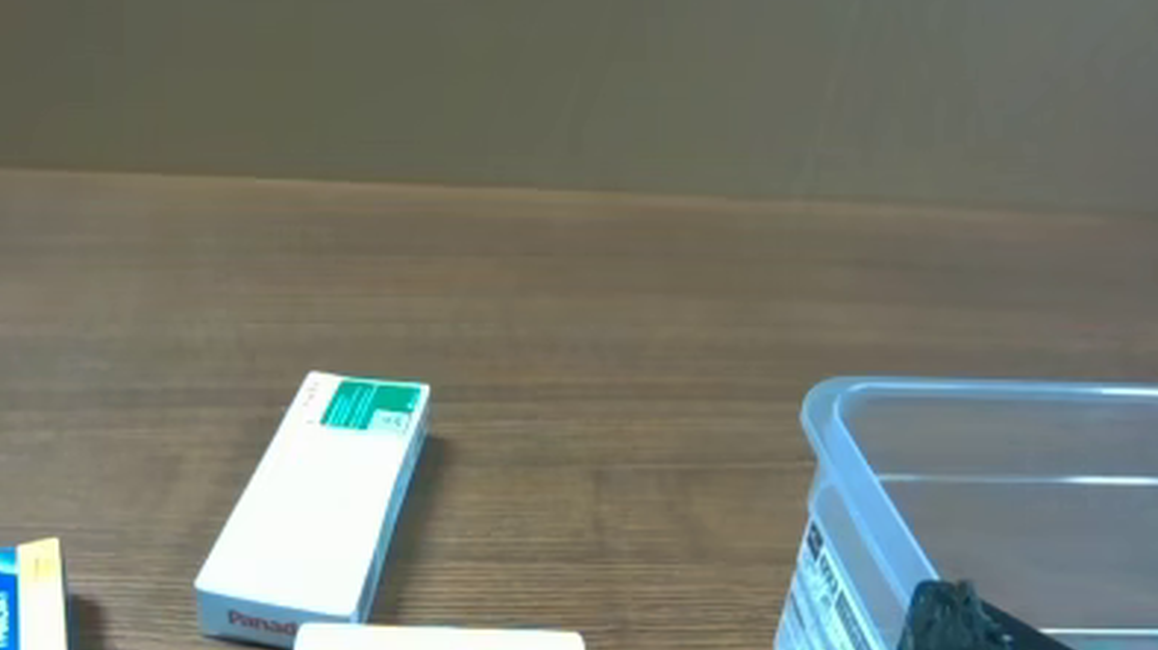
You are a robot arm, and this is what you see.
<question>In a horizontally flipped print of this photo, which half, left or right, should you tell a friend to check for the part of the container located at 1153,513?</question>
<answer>left</answer>
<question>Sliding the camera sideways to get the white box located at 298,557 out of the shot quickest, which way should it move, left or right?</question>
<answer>right</answer>
